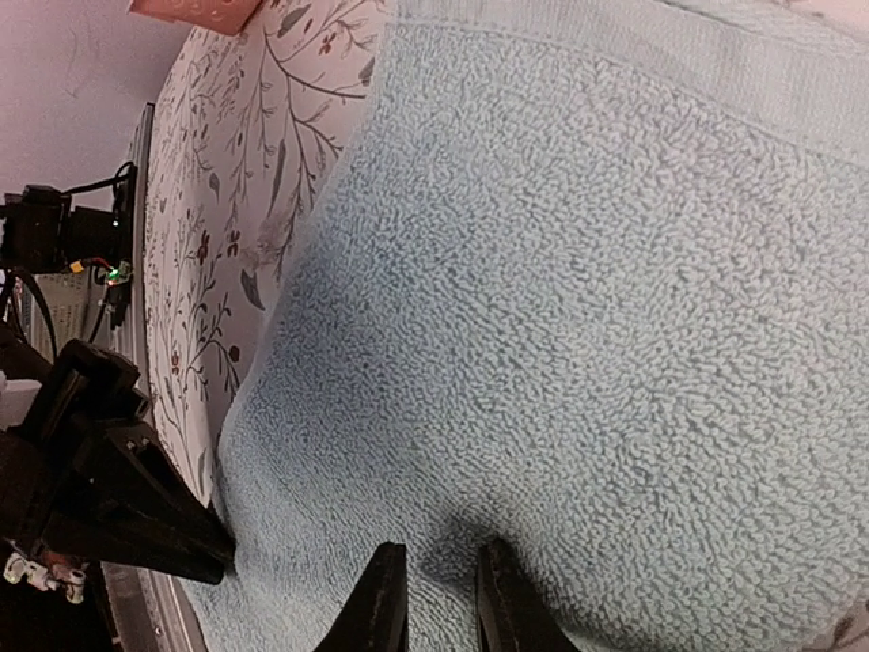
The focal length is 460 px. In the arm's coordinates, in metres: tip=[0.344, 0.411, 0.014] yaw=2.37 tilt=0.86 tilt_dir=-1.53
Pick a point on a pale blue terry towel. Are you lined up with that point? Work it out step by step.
Pale blue terry towel: at (568, 332)
Where the gripper would land if lowered straight down: (460, 551)
Error right in the picture ≈ 0.025 m
Error up in the picture ≈ 0.048 m
Picture right, in the arm's axes = (cos(yaw), sin(yaw)) = (cos(2.37), sin(2.37)) = (-0.717, 0.697)
Picture up, in the arm's axes = (-sin(yaw), cos(yaw)) = (-0.697, -0.717)
Move = error right × picture right + error up × picture up = 0.025 × (-0.717, 0.697) + 0.048 × (-0.697, -0.717) = (-0.051, -0.017) m
Goal = tip + move = (0.344, 0.411) + (-0.051, -0.017) = (0.293, 0.394) m
Length of the move = √((-0.051)² + (-0.017)²) = 0.054 m
Lined up (within 0.02 m)? 0.054 ≥ 0.02, so no
